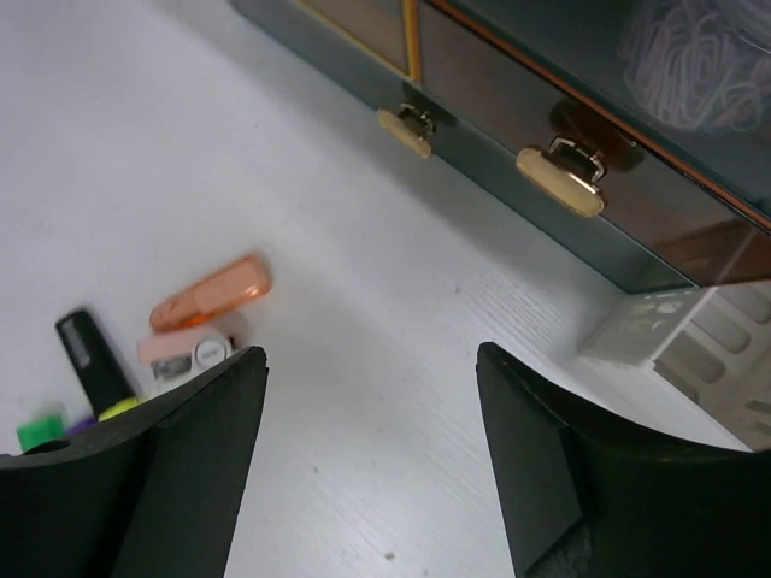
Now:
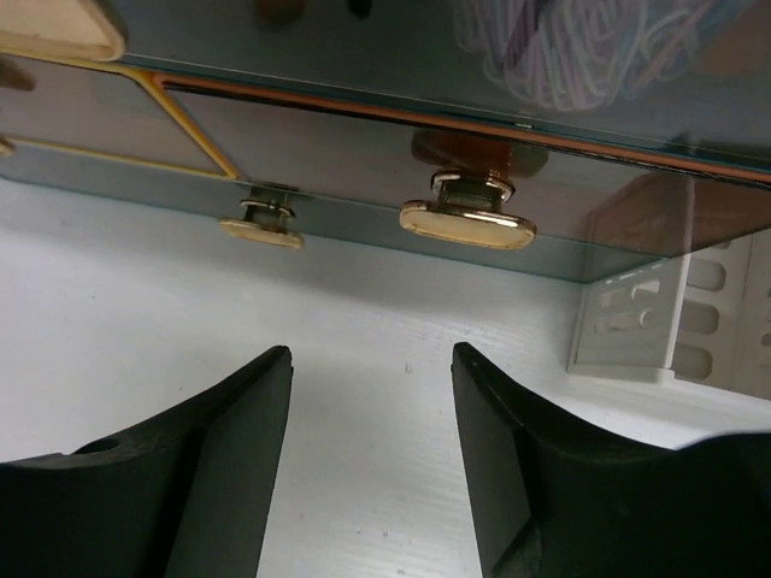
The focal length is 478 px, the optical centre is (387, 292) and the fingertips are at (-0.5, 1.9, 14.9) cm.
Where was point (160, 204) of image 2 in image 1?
[337, 79]
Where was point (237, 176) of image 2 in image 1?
[416, 79]
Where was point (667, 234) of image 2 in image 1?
[709, 270]
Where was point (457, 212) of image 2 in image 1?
[560, 166]
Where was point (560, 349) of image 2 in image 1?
[581, 334]
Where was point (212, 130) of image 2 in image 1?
[425, 38]
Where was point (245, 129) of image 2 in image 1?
[443, 47]
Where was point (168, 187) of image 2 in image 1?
[354, 67]
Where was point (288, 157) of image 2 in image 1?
[460, 80]
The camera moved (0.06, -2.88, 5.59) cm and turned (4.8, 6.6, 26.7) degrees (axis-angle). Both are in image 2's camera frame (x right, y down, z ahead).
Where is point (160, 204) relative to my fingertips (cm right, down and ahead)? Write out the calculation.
Same point in image 1: (337, 79)
Lens distortion: small
With the camera's turn undone = (337, 79) rotated by (-4.8, -6.6, -26.7) degrees = (203, 176)
Disparity in x = 203 − 160 = 43 px
Pixels from centre = 203 − 387 = -184 px
Depth = (focal length × move right − pixels from centre × move ahead) ÷ disparity = (478 × 0.06 − (-184) × 5.59) ÷ 43 = (28.68 − (-1028.56)) ÷ 43 = 1057.24 ÷ 43 = 24.6 cm
Right of the camera = (x − centre x) × depth ÷ focal length = (160 − 387) × 24.6 ÷ 478 = -11.7 cm
Down from the camera = (y − centre y) × depth ÷ focal length = (204 − 292) × 24.6 ÷ 478 = -4.5 cm
Offset = (right, down, depth) − fingertips = (-11.7, -4.5, 24.6) − (-0.5, 1.9, 14.9) = (-11.2, -6.4, 9.7) cm
Between the fingers? no
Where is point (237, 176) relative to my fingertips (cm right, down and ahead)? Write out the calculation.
Same point in image 1: (416, 79)
Lens distortion: small
With the camera's turn undone = (416, 79) rotated by (-4.8, -6.6, -26.7) degrees = (275, 144)
Disparity in x = 275 − 237 = 38 px
Pixels from centre = 275 − 387 = -112 px
Depth = (focal length × move right − pixels from centre × move ahead) ÷ disparity = (478 × 0.06 − (-112) × 5.59) ÷ 38 = (28.68 − (-626.08)) ÷ 38 = 654.76 ÷ 38 = 17.2 cm
Right of the camera = (x − centre x) × depth ÷ focal length = (237 − 387) × 17.2 ÷ 478 = -5.4 cm
Down from the camera = (y − centre y) × depth ÷ focal length = (176 − 292) × 17.2 ÷ 478 = -4.2 cm
Offset = (right, down, depth) − fingertips = (-5.4, -4.2, 17.2) − (-0.5, 1.9, 14.9) = (-4.9, -6.1, 2.3) cm
Between the fingers? no
